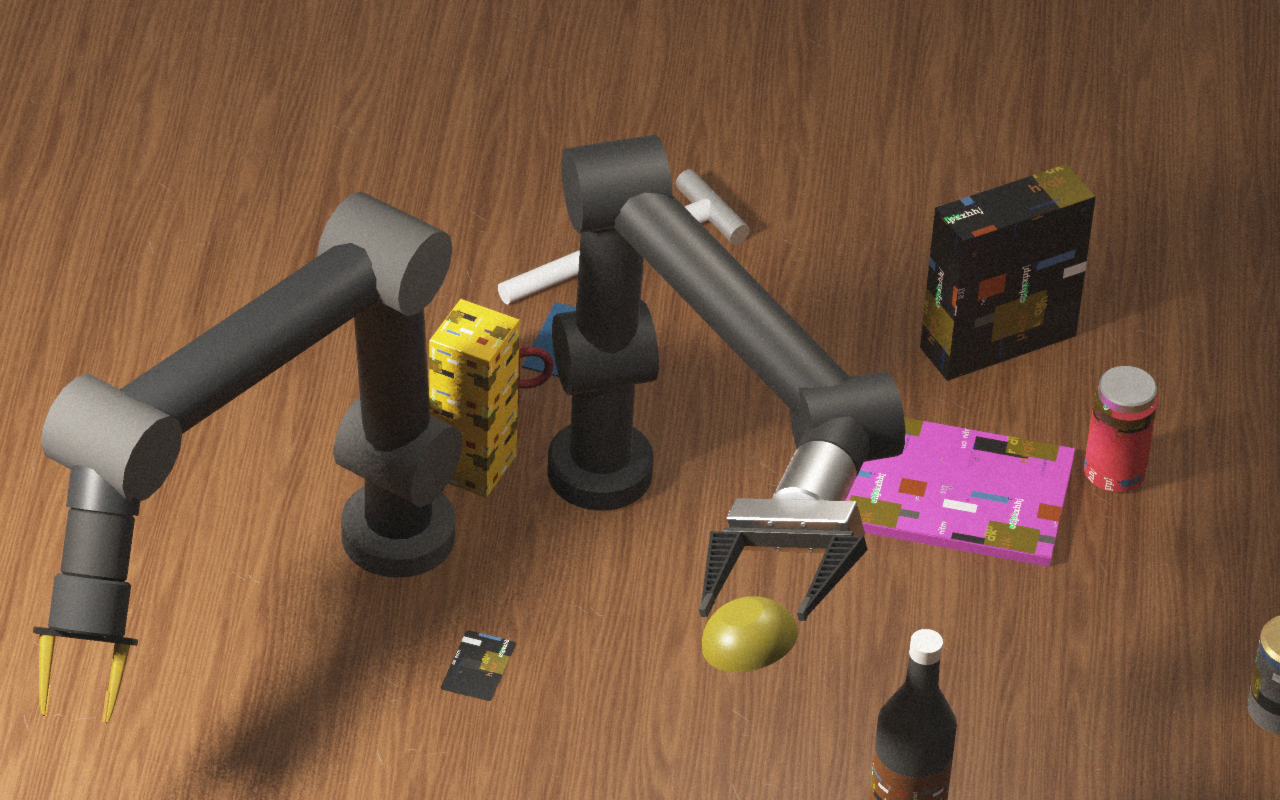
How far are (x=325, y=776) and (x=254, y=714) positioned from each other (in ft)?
0.361

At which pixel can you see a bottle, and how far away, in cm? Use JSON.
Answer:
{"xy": [915, 731], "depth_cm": 429.3}

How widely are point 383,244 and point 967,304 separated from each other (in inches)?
30.39

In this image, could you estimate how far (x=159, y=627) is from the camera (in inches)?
182.44

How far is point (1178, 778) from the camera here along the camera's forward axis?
178.57 inches

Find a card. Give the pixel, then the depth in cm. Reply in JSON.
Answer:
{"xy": [478, 665], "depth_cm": 461.1}

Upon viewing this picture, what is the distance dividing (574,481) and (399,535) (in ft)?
0.663

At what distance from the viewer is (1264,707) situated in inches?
179.64

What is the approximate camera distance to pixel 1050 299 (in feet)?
16.176

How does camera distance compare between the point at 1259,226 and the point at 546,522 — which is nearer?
the point at 546,522

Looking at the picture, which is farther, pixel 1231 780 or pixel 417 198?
pixel 417 198

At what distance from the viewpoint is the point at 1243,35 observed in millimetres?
5383

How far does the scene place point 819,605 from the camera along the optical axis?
15.384 ft

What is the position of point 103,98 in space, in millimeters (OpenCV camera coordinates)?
(-620, -349, 5227)

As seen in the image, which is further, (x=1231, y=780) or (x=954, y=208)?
(x=954, y=208)

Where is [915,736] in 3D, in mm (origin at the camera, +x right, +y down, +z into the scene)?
(262, 320, 4295)

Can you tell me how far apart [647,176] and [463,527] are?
0.494m

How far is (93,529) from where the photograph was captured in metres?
4.262

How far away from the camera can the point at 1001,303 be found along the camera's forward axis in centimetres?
489.4
